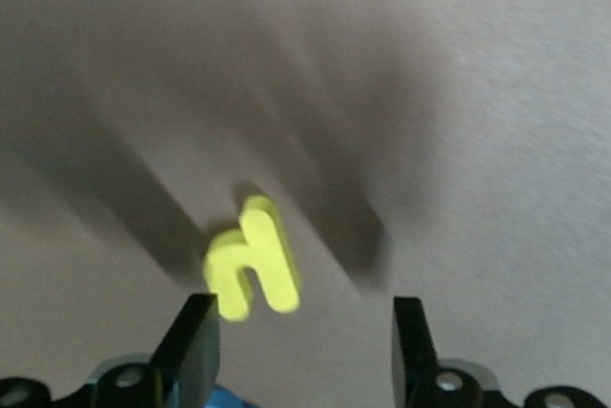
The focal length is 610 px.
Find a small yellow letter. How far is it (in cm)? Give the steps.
Pixel: (255, 247)
Opposite edges: (206, 276), (287, 249)
Size in the image = √((287 − 206)² + (276 − 249)²) = 85 px
Physical size ≈ 2.4 cm
Distance = focal length × physical size ÷ size in the image = 610 × 2.4 ÷ 85 = 17.2 cm
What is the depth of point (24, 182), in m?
0.16
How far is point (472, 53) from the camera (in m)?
0.14
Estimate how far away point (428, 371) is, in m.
0.12
